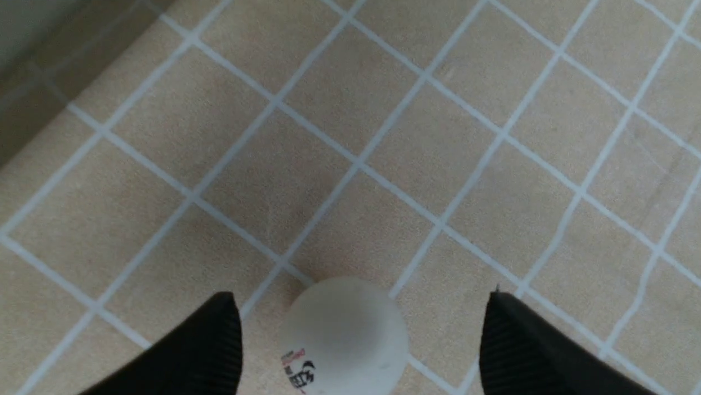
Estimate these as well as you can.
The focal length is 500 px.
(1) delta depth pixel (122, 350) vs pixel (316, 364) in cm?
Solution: 2.4 cm.
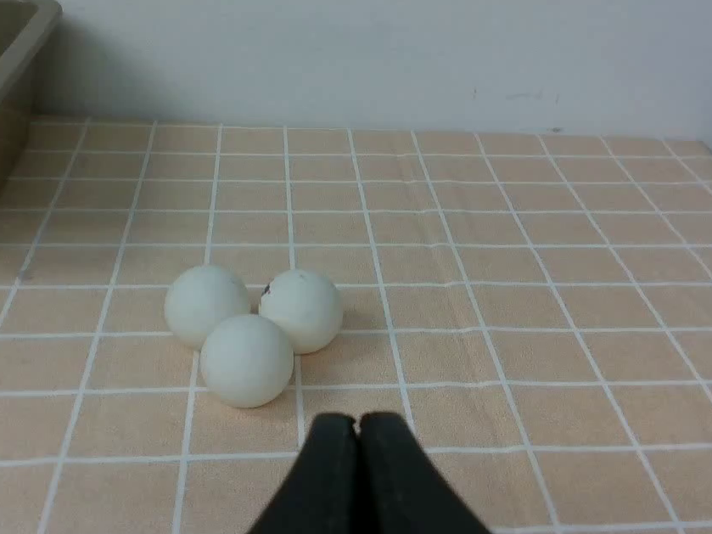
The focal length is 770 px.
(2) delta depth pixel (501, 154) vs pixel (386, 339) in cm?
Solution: 17.9 cm.
